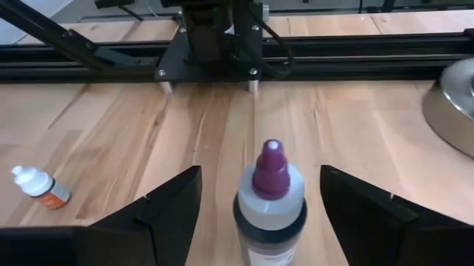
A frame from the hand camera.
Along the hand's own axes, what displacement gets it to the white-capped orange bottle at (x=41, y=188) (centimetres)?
It's 16.3 cm left, 4.7 cm down and 5.9 cm forward in the gripper's frame.
